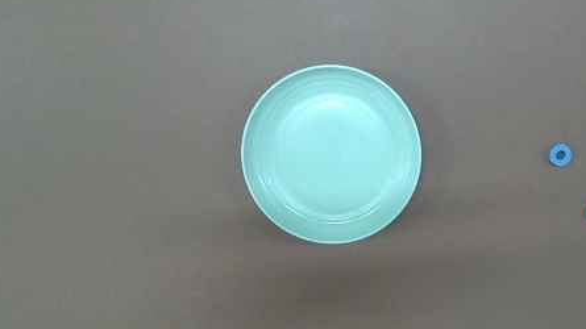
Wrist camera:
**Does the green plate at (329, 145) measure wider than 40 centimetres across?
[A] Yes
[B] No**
[B]

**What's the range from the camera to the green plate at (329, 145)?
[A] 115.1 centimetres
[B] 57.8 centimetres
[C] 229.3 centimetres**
[B]

